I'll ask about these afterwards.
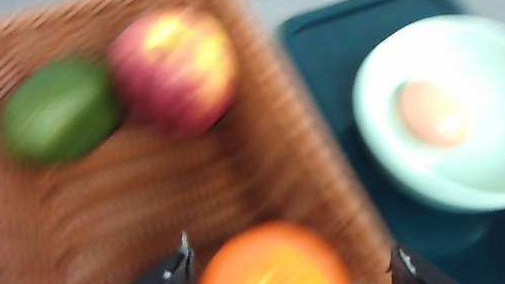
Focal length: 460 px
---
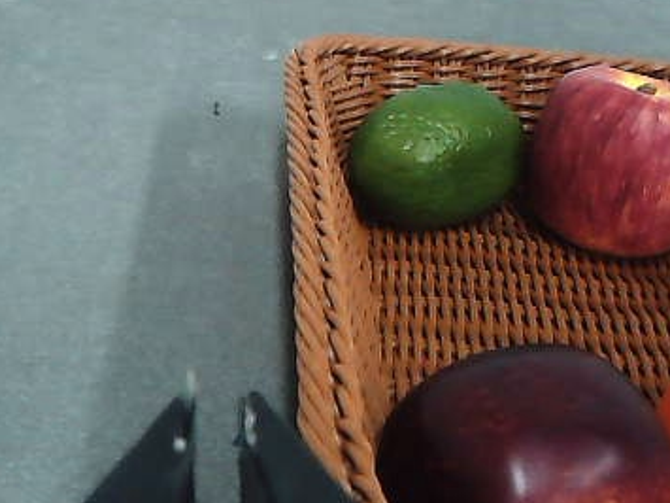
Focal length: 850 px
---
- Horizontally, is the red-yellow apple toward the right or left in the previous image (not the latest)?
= left
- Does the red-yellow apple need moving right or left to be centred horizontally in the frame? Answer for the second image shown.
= left
